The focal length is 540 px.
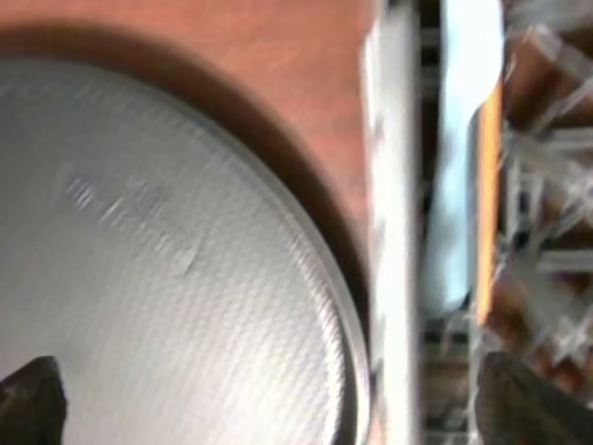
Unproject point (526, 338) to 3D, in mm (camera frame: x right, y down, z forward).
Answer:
(113, 57, 270)

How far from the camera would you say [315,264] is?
0.897 ft

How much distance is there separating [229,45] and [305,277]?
123 mm

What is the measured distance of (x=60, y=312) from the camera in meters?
0.31

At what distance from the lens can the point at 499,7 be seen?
8.25 inches

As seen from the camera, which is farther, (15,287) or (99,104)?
(15,287)

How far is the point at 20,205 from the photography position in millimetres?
296

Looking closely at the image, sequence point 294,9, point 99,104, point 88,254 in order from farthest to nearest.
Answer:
point 88,254
point 99,104
point 294,9

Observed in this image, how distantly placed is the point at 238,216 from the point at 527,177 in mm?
139

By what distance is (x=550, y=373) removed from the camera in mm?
275

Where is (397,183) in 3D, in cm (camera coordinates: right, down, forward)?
(3.0, -1.2, 16.3)

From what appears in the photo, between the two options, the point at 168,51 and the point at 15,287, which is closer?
the point at 168,51

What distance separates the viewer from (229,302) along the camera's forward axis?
0.29 metres

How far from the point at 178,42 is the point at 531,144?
17.1 cm

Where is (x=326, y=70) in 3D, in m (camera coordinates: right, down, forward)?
(0.014, -0.073, 0.254)

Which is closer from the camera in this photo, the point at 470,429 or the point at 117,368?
the point at 470,429

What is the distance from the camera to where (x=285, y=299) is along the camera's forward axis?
28.7 cm

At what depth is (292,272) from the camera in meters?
0.28

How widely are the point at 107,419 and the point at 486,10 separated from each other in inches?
12.05

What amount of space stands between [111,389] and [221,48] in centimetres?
21.2

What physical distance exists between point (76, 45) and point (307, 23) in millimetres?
120

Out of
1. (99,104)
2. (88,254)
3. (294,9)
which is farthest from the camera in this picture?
(88,254)

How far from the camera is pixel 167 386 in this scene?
31.6 centimetres
